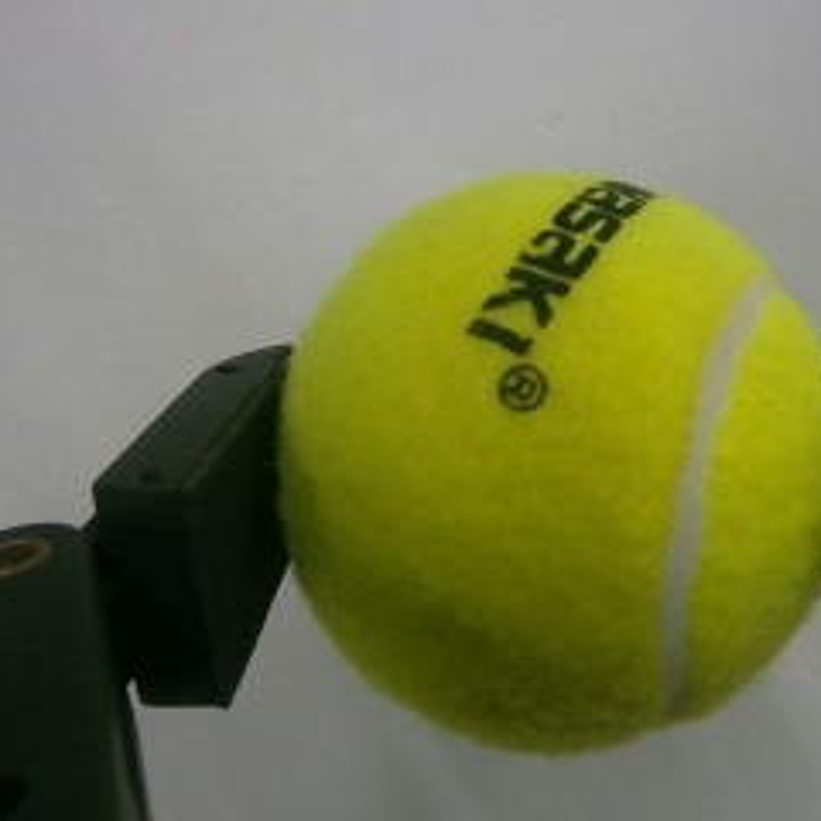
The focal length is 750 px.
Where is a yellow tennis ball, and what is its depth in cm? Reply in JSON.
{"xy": [562, 436], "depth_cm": 6.9}
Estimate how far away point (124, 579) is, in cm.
7.2
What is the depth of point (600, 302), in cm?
7.2
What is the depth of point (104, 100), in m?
0.194
